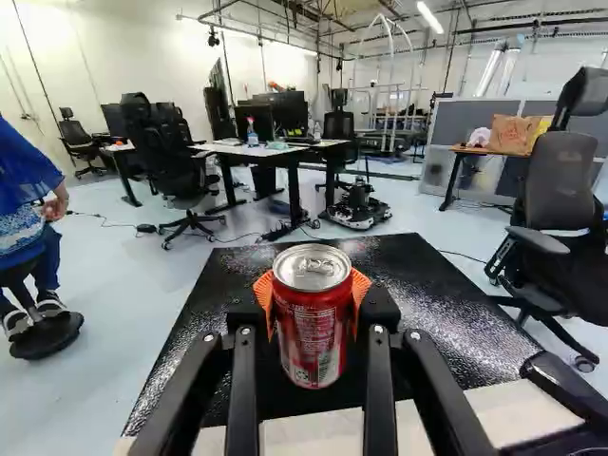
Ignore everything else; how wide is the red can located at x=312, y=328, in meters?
It measures about 0.050 meters.

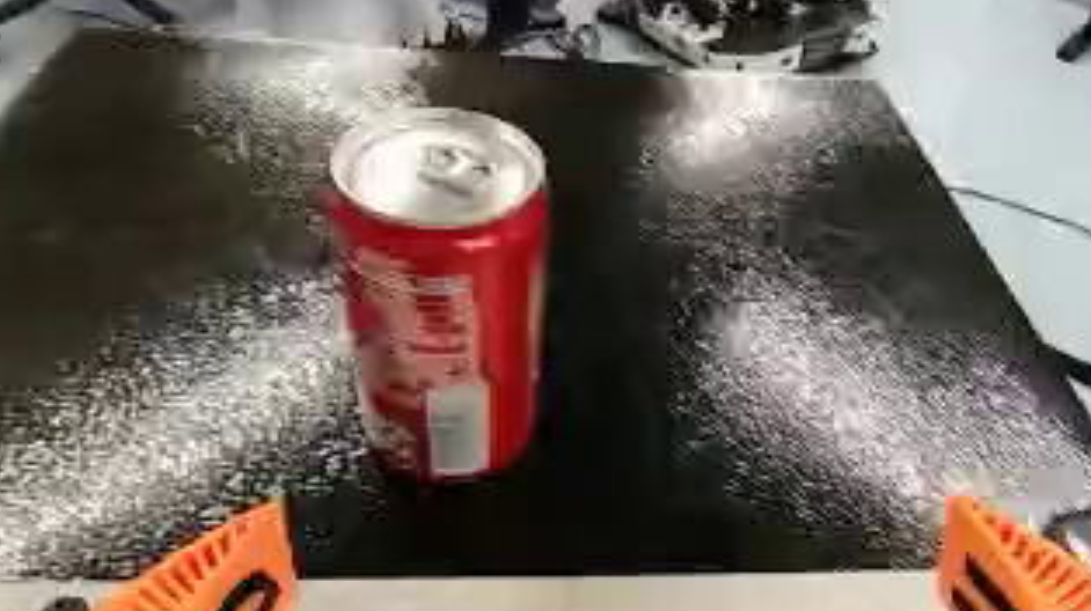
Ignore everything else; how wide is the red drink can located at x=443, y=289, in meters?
It measures about 0.056 meters.

